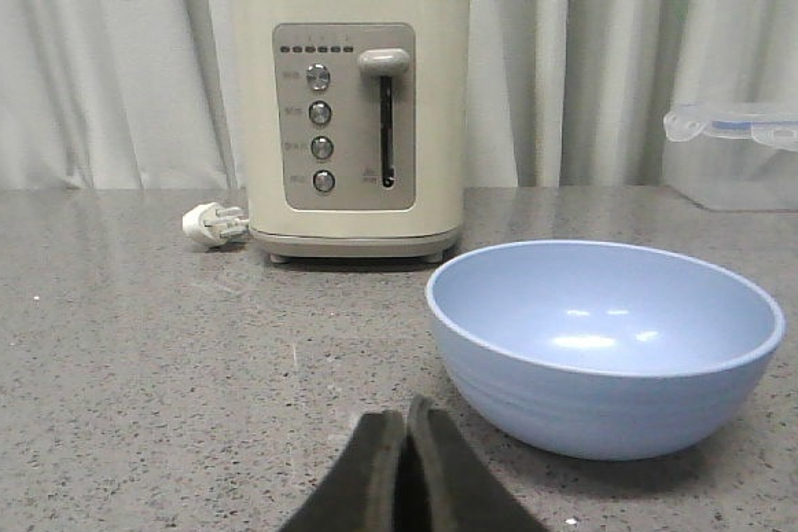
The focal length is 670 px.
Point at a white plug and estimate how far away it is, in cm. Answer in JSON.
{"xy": [213, 222], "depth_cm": 48.5}
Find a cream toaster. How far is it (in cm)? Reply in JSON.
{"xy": [350, 124], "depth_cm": 40.8}
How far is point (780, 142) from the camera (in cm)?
54.4
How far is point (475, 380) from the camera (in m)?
0.239
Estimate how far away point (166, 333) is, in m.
0.369
